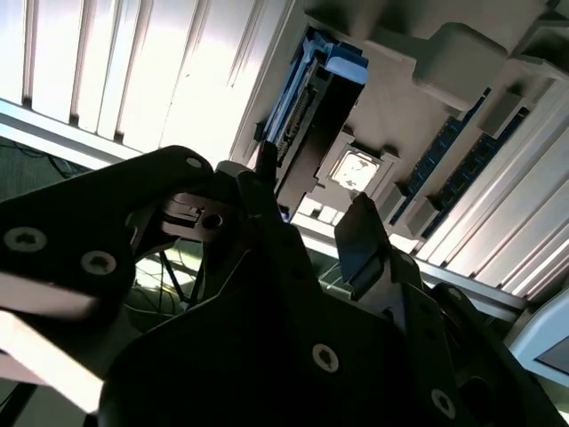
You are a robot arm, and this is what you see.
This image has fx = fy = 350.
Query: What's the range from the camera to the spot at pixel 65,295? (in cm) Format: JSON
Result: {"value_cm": 6.0}
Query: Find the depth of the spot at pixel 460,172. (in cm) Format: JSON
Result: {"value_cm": 31.4}
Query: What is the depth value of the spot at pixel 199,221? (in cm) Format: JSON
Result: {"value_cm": 10.5}
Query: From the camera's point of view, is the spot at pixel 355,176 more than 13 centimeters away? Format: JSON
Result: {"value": true}
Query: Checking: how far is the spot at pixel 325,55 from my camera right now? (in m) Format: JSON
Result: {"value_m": 0.152}
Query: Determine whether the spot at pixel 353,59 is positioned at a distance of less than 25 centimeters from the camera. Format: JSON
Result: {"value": true}
